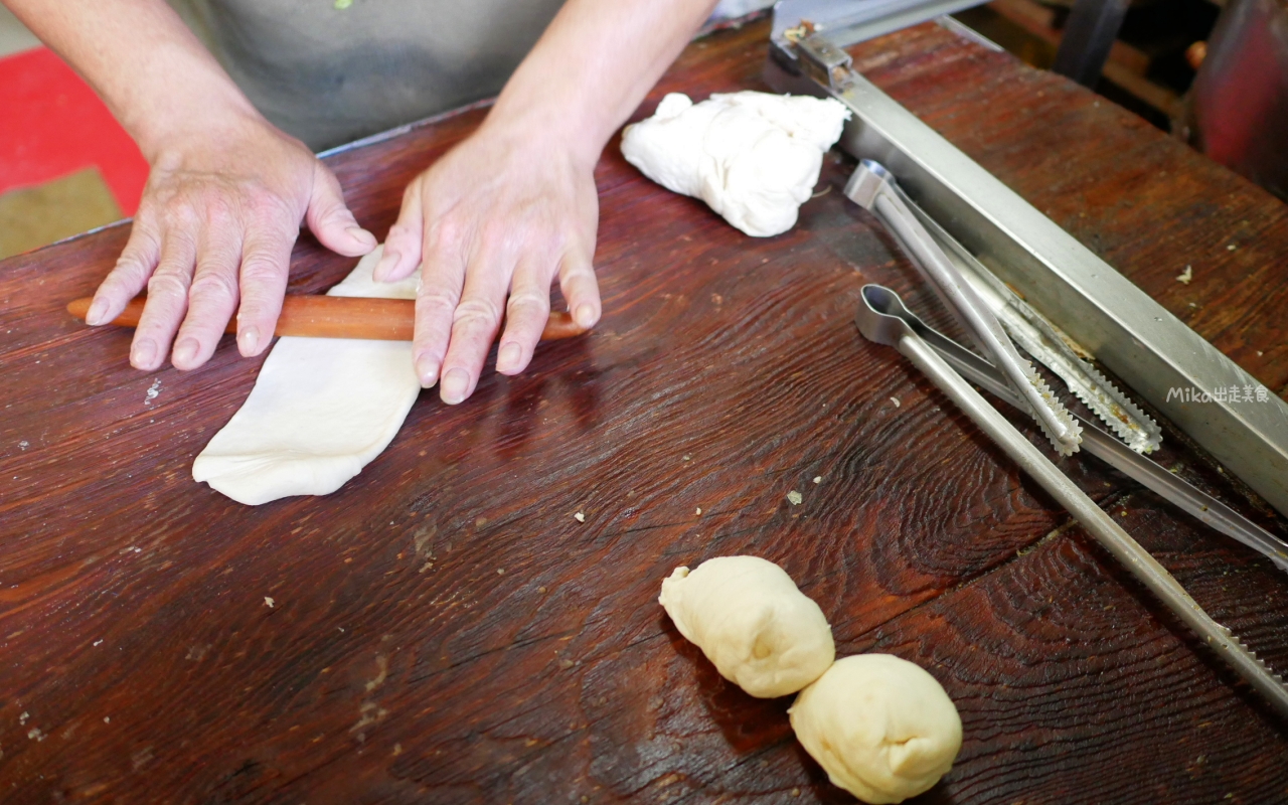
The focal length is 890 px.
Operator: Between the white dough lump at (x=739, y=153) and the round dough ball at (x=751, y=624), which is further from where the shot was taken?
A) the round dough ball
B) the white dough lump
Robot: B
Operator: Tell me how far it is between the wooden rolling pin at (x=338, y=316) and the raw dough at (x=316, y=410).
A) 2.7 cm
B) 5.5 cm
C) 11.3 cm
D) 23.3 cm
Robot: B
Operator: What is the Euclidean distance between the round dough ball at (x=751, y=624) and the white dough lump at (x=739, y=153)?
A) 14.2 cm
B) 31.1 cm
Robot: B
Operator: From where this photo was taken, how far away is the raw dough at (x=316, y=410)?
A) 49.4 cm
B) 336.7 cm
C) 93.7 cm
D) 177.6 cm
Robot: A
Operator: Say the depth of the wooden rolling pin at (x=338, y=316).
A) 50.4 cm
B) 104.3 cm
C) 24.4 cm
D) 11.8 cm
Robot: A
